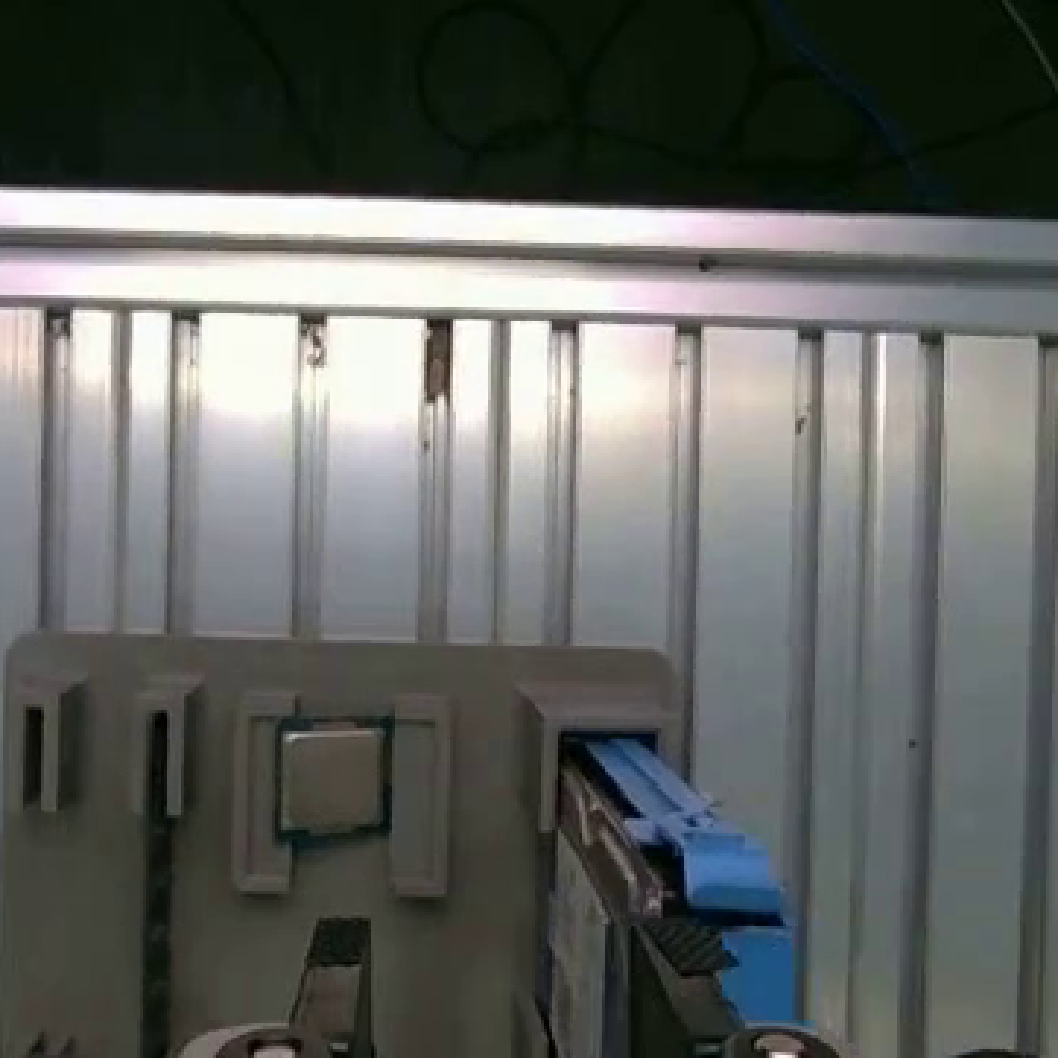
[request] Tell me how far into the scene the square chip sits, measured from the camera. Use cm.
[reply] 35.1
[request] Not the length, the width: how wide is the square chip, in cm?
[reply] 3.2
[request] For the holder and the disk, whose distance to the camera is larger?
[reply] holder
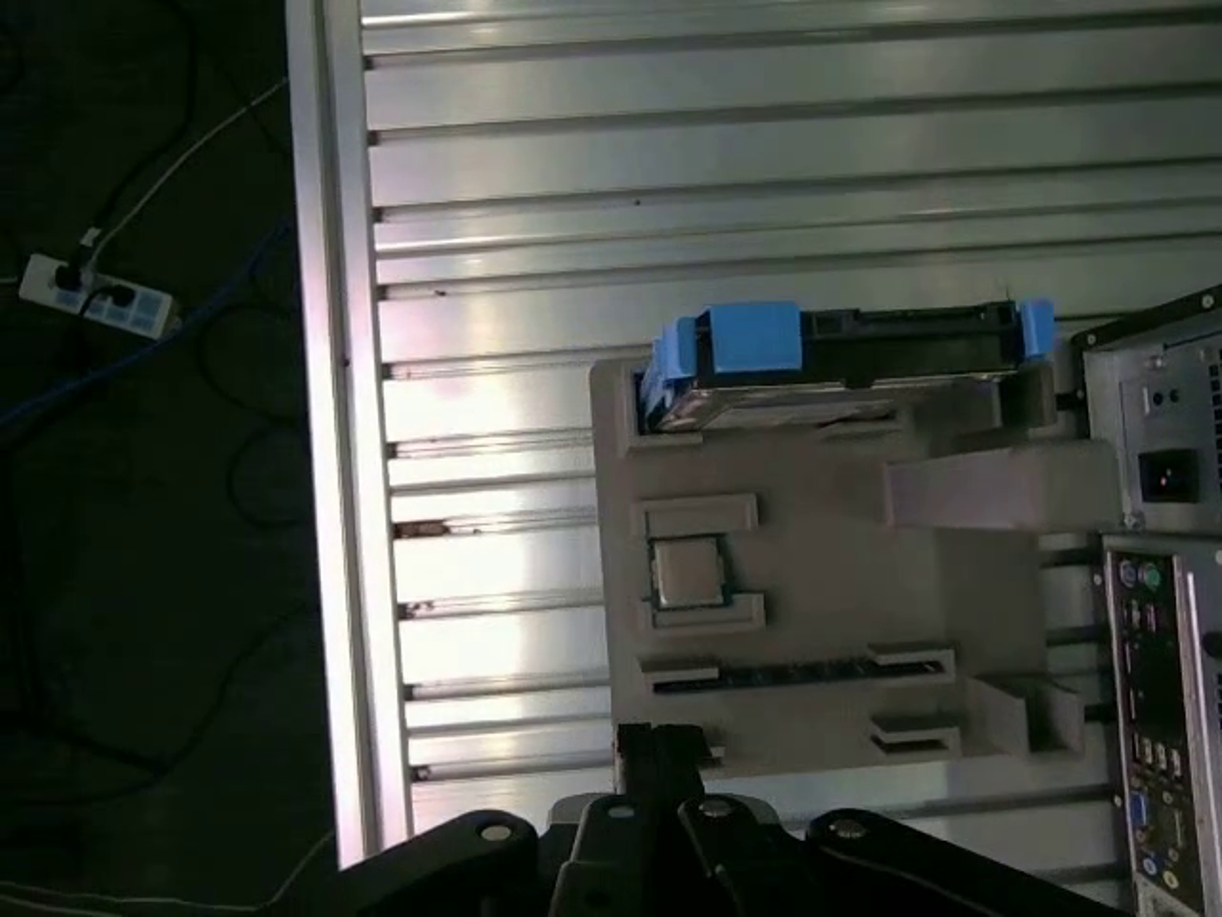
[request] Tell me how far into the scene the disk sits, measured from the camera. Use cm.
[reply] 22.6
[request] Not the length, the width: how wide is the small square chip, in cm?
[reply] 3.3
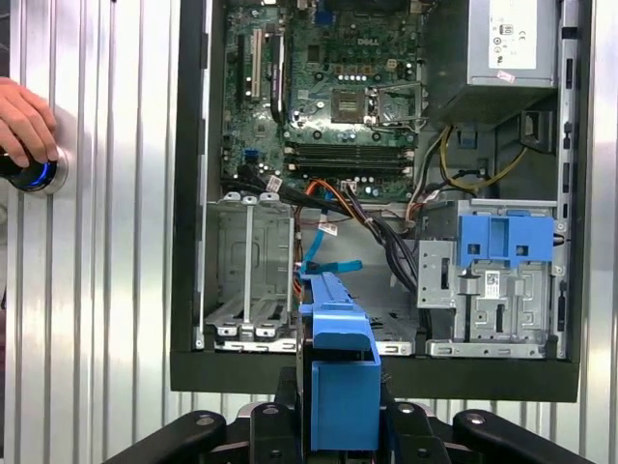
[request] Tell me how far into the scene the metal drive cage sits, measured from the camera. Use cm.
[reply] 34.1
[request] Not the length, the width: how wide is the metal drive cage, in cm?
[reply] 11.9
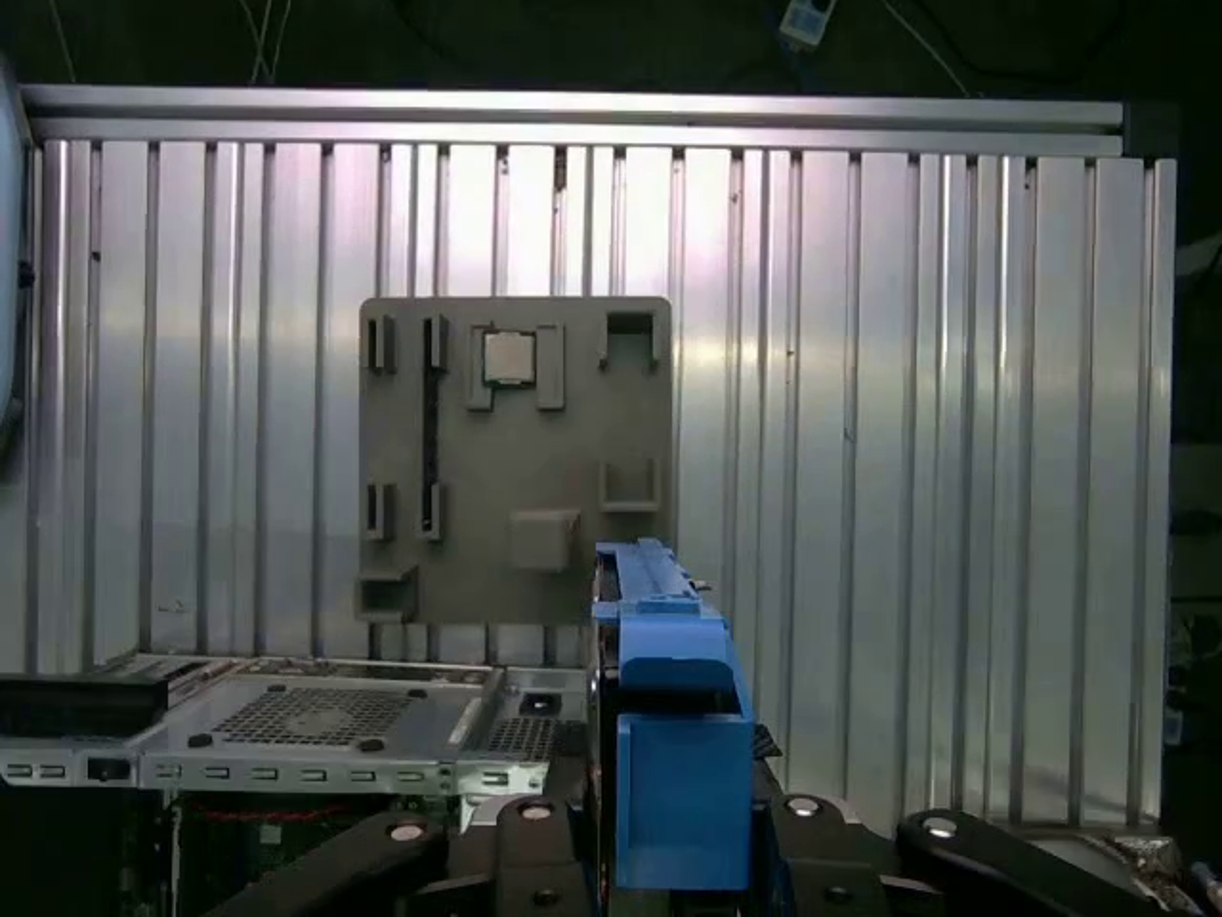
[request] Tell me how far into the scene the fixture plate sits, measured from the camera. Use cm.
[reply] 50.5
[request] Not the length, the width: how wide is the fixture plate, in cm?
[reply] 20.9
